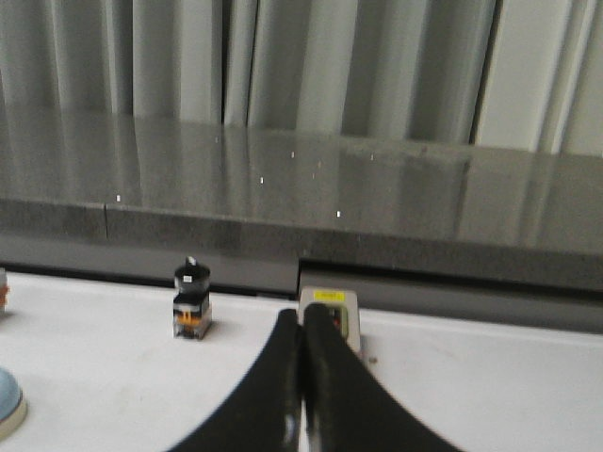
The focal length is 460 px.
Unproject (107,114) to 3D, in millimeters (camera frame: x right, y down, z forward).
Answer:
(-446, -236, 1093)

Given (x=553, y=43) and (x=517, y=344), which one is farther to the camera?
(x=553, y=43)

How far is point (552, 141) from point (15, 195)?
102.5cm

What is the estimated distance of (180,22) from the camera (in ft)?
3.37

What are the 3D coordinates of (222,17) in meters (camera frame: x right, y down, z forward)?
(-0.167, -0.436, 1.030)

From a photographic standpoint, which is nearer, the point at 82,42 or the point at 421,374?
the point at 421,374

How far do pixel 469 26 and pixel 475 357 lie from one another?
776mm

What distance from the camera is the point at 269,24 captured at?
101.1 cm

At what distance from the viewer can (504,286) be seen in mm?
520

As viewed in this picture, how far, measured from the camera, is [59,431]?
346 mm

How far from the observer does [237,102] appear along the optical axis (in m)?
1.07

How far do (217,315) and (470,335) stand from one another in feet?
0.90

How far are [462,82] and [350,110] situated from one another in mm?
250

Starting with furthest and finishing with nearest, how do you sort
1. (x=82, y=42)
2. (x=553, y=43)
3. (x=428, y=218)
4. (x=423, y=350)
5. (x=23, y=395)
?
(x=82, y=42), (x=553, y=43), (x=428, y=218), (x=423, y=350), (x=23, y=395)

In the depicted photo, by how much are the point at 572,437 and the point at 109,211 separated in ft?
1.60

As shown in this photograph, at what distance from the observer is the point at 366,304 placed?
1.794ft

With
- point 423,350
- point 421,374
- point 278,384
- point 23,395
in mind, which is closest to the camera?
point 278,384

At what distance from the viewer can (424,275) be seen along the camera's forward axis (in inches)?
20.76

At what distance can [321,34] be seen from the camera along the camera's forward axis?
1045 millimetres

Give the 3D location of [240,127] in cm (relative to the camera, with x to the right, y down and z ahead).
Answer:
(-13.4, -20.3, 107.6)

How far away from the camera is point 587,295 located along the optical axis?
0.51 m

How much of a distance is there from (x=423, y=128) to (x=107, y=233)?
0.79 metres

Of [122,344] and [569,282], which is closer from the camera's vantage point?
[122,344]
